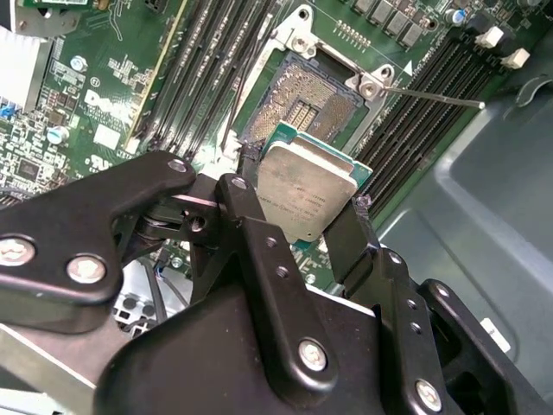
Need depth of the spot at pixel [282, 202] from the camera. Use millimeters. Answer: 150 millimeters
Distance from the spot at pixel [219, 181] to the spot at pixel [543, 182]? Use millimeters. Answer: 147 millimeters
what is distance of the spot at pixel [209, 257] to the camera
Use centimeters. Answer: 11.1 centimeters
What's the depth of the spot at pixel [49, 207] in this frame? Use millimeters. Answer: 69 millimeters
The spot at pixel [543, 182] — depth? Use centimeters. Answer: 15.5 centimeters
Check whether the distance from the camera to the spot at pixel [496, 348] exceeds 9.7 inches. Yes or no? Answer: No
